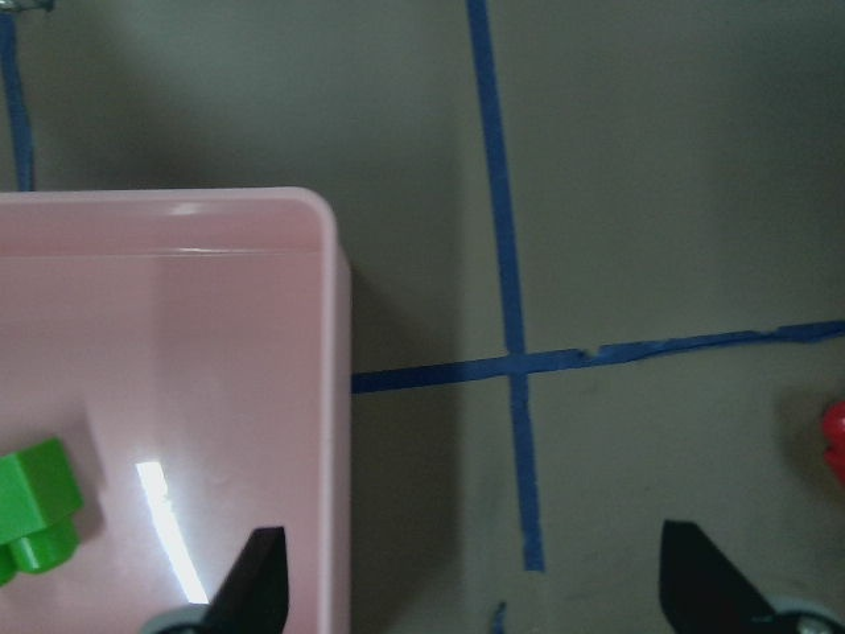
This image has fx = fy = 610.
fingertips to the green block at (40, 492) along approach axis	117 millimeters
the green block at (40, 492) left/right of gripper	left
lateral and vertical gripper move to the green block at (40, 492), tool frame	left by 191 millimeters; down by 35 millimeters
